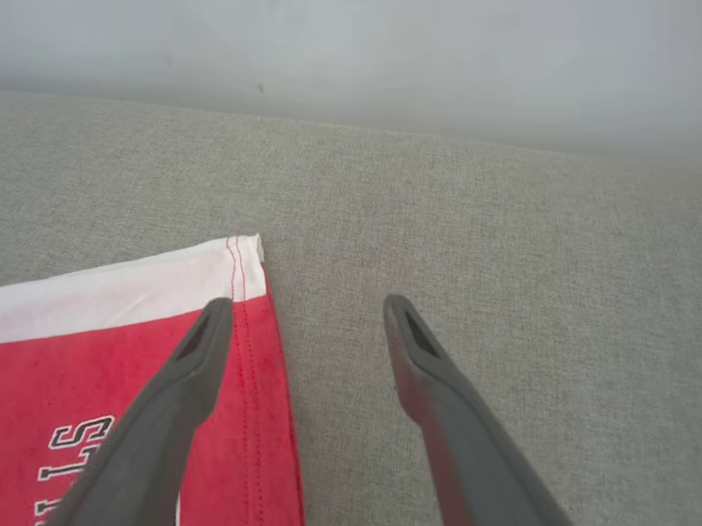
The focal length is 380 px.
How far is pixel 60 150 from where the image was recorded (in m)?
0.245

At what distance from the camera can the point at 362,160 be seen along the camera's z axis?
23.9cm

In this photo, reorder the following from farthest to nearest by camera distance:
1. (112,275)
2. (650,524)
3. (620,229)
(620,229), (112,275), (650,524)

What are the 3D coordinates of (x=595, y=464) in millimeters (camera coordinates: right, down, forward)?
(103, 85, 157)

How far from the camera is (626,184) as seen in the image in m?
0.231

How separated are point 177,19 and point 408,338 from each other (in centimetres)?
37.2

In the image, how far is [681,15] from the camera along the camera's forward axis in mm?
272

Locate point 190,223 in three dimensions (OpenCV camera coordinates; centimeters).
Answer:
(-9.2, -2.3, 21.3)

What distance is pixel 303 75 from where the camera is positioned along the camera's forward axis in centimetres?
36.5

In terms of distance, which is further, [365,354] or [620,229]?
[620,229]

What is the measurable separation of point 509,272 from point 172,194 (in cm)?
19.6

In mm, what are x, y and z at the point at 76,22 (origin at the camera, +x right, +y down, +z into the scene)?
(-257, -227, 346)

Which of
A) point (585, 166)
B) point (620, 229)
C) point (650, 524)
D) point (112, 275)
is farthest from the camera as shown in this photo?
point (585, 166)

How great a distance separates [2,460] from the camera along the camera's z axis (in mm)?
142

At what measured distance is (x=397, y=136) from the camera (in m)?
0.250

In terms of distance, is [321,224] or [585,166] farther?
[585,166]

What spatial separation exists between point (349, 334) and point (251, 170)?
12.1 cm

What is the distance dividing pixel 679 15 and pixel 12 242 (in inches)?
17.85

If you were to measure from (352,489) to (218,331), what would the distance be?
0.104 metres

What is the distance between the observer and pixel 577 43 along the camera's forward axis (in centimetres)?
30.3

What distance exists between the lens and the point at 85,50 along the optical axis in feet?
1.219

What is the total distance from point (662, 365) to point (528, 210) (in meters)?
0.099

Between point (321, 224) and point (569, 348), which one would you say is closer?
point (569, 348)
